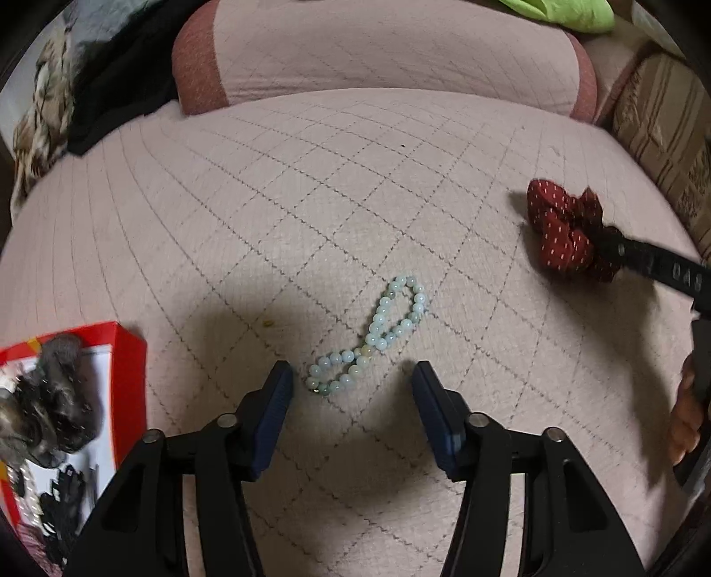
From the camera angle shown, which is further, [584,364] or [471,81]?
[471,81]

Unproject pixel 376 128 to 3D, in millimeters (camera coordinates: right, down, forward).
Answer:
(22, -159, 222)

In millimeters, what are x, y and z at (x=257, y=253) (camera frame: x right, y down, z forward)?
(-58, -26, 155)

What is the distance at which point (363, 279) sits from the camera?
0.482 feet

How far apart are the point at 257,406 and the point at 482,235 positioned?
16.1cm

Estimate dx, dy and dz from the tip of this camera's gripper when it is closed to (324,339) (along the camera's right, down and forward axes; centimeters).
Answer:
(-1.4, -1.4, 0.1)

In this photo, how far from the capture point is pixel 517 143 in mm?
223

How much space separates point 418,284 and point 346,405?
2.90 inches

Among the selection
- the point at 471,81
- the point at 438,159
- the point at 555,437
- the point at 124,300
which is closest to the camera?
the point at 555,437

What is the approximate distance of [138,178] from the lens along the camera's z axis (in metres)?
0.209

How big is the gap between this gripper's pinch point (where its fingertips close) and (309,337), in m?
0.026

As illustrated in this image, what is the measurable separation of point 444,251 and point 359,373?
0.087 metres

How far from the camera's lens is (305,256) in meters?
0.154

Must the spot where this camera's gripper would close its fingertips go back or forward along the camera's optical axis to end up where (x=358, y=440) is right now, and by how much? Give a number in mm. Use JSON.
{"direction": "back", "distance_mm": 20}

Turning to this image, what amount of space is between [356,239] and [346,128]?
13.9cm

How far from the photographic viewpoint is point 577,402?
0.364ft

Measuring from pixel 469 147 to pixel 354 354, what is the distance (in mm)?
214

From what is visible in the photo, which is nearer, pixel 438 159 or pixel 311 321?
pixel 311 321

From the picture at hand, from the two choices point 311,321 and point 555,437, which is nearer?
point 555,437

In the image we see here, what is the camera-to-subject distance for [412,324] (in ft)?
0.446

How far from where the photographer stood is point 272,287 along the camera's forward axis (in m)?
0.145

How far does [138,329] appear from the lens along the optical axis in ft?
0.432

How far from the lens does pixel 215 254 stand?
0.156 metres

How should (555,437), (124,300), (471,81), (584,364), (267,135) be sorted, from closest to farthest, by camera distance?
1. (555,437)
2. (584,364)
3. (124,300)
4. (267,135)
5. (471,81)

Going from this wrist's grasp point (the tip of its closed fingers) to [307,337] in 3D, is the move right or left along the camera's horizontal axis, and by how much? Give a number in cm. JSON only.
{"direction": "left", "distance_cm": 2.3}

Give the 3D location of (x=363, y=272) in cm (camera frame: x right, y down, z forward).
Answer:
(0.5, -1.3, 14.9)

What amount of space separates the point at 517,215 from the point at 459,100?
0.735ft
